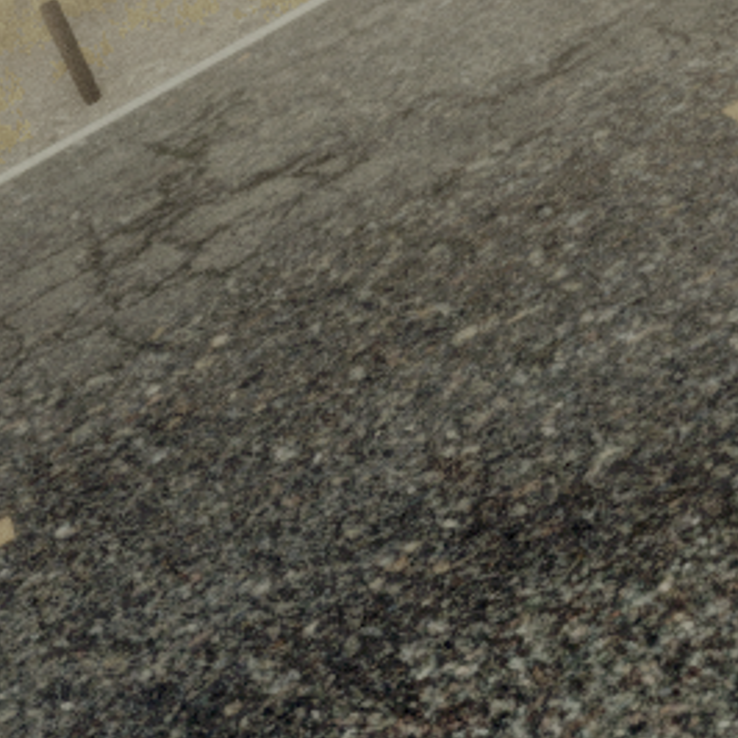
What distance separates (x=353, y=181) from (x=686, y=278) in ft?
7.47

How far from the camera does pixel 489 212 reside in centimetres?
608

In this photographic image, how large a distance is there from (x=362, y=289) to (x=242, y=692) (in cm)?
265

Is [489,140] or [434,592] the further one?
[489,140]

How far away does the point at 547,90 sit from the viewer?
22.0 feet

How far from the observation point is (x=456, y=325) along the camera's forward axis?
18.2 feet

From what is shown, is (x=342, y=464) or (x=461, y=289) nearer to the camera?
(x=342, y=464)

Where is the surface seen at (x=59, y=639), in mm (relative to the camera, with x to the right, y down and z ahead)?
(-1724, 1512, 4640)

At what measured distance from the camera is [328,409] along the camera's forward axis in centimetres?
532

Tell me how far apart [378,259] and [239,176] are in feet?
4.99

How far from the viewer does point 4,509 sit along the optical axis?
5205 millimetres

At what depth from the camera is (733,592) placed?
4.45 metres

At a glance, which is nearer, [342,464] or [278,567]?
[278,567]

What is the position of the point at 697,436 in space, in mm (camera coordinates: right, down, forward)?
(1598, 363, 4921)

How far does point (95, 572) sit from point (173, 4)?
6.42 metres

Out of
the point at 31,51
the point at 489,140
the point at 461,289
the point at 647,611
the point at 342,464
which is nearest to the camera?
the point at 647,611

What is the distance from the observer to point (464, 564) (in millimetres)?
4647

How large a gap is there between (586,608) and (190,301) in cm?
319

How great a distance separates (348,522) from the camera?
4.86 meters

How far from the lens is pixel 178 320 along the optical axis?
595cm

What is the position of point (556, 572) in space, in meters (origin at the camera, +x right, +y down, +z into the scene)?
(0.87, 1.01, 4.58)

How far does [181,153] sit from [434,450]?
3557 millimetres

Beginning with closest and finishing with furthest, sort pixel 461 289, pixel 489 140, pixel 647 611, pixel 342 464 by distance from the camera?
pixel 647 611
pixel 342 464
pixel 461 289
pixel 489 140
